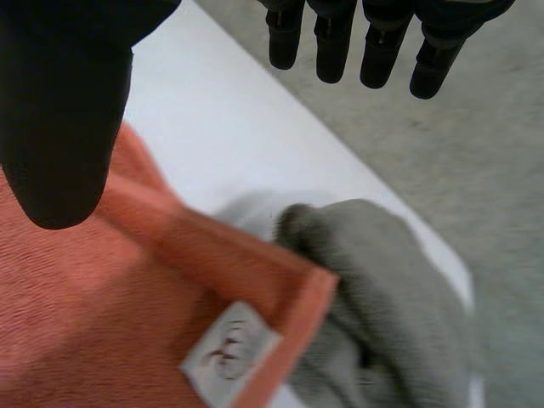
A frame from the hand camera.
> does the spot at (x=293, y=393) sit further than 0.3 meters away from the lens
no
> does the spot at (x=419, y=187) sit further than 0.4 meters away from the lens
yes
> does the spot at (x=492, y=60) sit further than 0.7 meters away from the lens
no
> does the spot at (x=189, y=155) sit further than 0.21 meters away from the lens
yes
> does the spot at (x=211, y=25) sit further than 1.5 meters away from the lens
no
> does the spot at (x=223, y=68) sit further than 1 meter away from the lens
no
